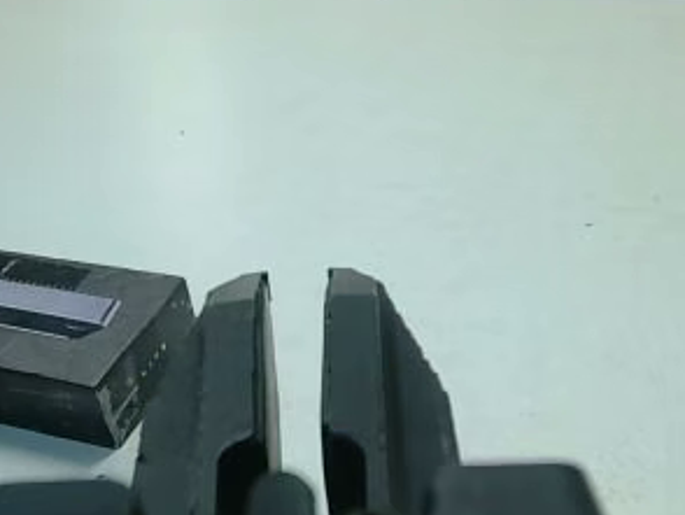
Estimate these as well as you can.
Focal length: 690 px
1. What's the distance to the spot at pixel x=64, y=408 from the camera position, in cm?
approx. 19.1 cm
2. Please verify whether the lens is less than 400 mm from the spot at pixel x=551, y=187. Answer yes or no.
yes
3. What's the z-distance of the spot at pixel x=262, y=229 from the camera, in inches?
approx. 12.0 in
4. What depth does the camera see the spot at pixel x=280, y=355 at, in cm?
approx. 22.6 cm
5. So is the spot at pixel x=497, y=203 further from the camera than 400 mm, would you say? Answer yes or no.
no
